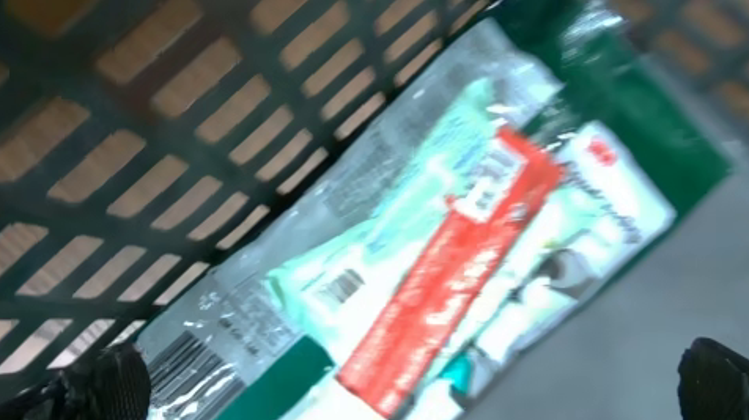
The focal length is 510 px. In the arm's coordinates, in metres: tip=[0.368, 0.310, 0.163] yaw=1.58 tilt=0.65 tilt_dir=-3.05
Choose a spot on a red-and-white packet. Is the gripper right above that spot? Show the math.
Red-and-white packet: at (380, 375)
Going straight down, the gripper lands at: (429, 327)
Offset right in the image ~ -0.019 m
Offset up in the image ~ -0.019 m
Image right, in the arm's axes = (cos(yaw), sin(yaw)) = (cos(1.58), sin(1.58)) = (-0.009, 1.000)
Image up, in the arm's axes = (-sin(yaw), cos(yaw)) = (-1.000, -0.009)
Move = offset right * image right + offset up * image up = -0.019 * (-0.009, 1.000) + (-0.019) * (-1.000, -0.009) = (0.019, -0.019) m
Target = tip + move = (0.368, 0.310) + (0.019, -0.019) = (0.387, 0.291) m
Distance to move = sqrt(0.019**2 + (-0.019)**2) = 0.027 m
Lined up (within 0.02 m)? 0.027 >= 0.02, so no
